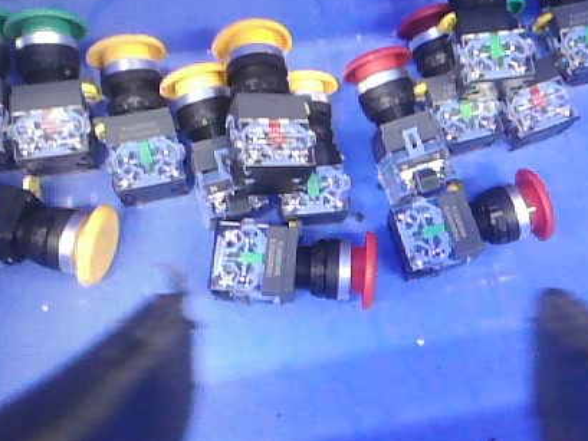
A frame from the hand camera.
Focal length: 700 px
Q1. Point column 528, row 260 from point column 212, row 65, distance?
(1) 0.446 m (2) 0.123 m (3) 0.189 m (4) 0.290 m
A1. 3

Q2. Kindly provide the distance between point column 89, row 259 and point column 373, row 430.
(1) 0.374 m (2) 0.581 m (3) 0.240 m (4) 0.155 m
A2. 4

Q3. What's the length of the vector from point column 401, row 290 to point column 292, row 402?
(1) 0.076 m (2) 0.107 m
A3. 1

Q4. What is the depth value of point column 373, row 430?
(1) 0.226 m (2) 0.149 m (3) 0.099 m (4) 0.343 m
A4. 4

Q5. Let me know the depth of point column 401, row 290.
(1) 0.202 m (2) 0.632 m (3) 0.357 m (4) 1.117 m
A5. 3

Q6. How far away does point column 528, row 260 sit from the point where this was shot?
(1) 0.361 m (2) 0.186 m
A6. 1

